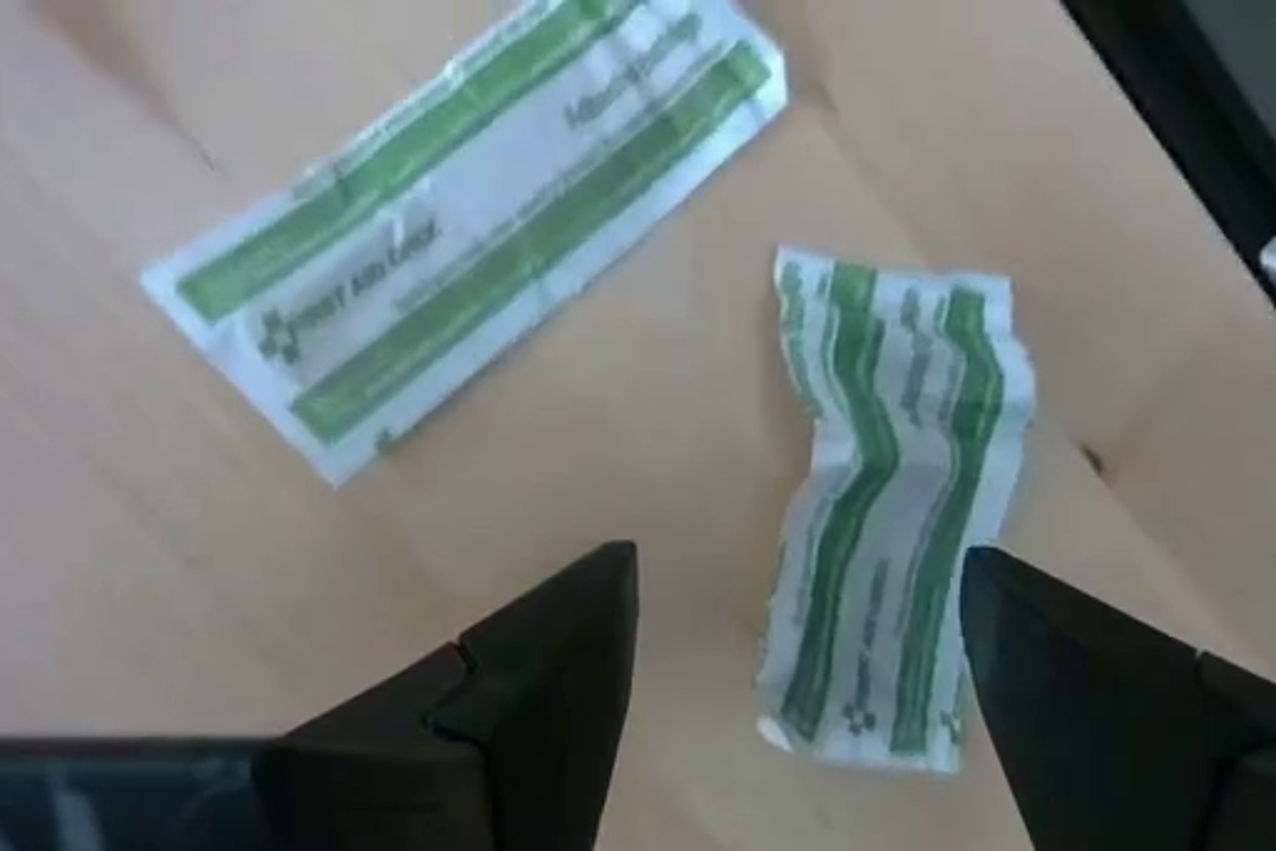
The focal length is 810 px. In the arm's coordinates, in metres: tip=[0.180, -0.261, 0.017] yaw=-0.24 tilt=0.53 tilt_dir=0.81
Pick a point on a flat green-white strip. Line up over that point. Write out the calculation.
Flat green-white strip: at (468, 220)
Going straight down, the gripper lands at: (782, 590)
Error right in the image ≈ -0.046 m
Error up in the image ≈ 0.050 m
Image right, in the arm's axes = (cos(yaw), sin(yaw)) = (cos(-0.24), sin(-0.24)) = (0.971, -0.238)
Image up, in the arm's axes = (-sin(yaw), cos(yaw)) = (0.238, 0.971)
Move = error right × image right + error up × image up = -0.046 × (0.971, -0.238) + 0.050 × (0.238, 0.971) = (-0.033, 0.059) m
Goal = tip + move = (0.180, -0.261) + (-0.033, 0.059) = (0.147, -0.202) m
Distance to move = √((-0.033)² + 0.059²) = 0.068 m
Lined up already (within 0.02 m)? 0.068 ≥ 0.02, so no
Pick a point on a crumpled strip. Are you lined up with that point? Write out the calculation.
Crumpled strip: at (894, 498)
Going straight down, the gripper lands at: (782, 590)
Error right in the image ≈ 0.016 m
Error up in the image ≈ 0.013 m
Image right, in the arm's axes = (cos(yaw), sin(yaw)) = (cos(-0.24), sin(-0.24)) = (0.971, -0.238)
Image up, in the arm's axes = (-sin(yaw), cos(yaw)) = (0.238, 0.971)
Move = error right × image right + error up × image up = 0.016 × (0.971, -0.238) + 0.013 × (0.238, 0.971) = (0.019, 0.009) m
Goal = tip + move = (0.180, -0.261) + (0.019, 0.009) = (0.199, -0.252) m
Distance to move = √(0.019² + 0.009²) = 0.021 m
Lined up (within 0.02 m)? 0.021 ≥ 0.02, so no
